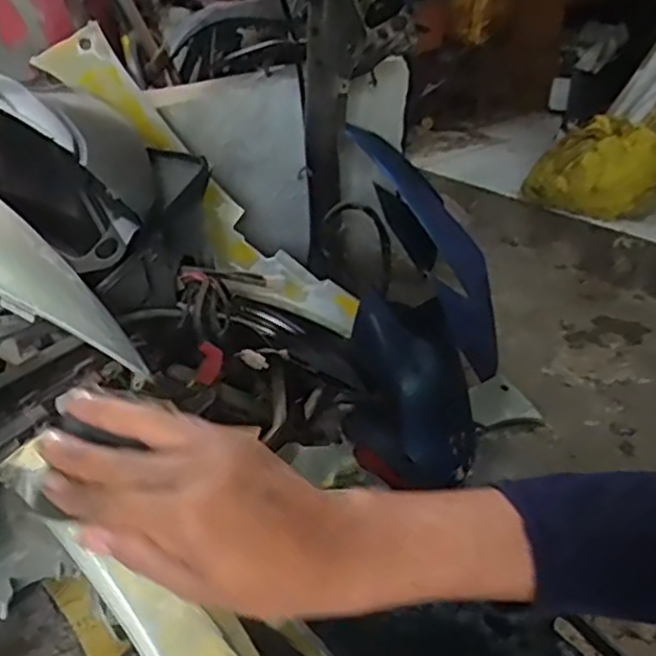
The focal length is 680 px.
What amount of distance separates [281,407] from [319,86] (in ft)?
1.560

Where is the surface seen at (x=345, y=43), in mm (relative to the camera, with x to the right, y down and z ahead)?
(23, -414, 1029)

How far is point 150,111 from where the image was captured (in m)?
0.994

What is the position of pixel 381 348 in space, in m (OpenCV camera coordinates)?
(0.080, 0.032, 1.022)

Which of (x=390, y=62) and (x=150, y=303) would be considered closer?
(x=150, y=303)

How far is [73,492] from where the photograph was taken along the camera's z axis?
1.016ft

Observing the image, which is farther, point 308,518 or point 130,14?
point 130,14

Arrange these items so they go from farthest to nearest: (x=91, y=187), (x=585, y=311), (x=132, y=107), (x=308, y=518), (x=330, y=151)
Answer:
(x=585, y=311) → (x=330, y=151) → (x=132, y=107) → (x=91, y=187) → (x=308, y=518)

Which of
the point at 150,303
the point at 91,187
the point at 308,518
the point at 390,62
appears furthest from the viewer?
the point at 390,62

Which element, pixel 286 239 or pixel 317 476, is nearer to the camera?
pixel 317 476

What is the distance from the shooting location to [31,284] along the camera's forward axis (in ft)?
1.937

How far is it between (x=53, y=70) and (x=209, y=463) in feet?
2.821

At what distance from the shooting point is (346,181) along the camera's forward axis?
1.388 metres

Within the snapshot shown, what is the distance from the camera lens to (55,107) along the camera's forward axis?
70.2 cm

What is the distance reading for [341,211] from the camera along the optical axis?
115.3 cm

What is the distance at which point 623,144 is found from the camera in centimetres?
156.6

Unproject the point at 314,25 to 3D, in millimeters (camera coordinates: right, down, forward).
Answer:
(-20, -417, 976)

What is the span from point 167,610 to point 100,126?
1.832 feet

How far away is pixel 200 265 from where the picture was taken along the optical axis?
2.646 ft

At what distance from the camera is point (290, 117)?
1.144 meters

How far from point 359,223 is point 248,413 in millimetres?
370

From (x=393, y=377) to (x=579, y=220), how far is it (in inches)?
33.55

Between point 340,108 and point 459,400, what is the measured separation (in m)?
0.473
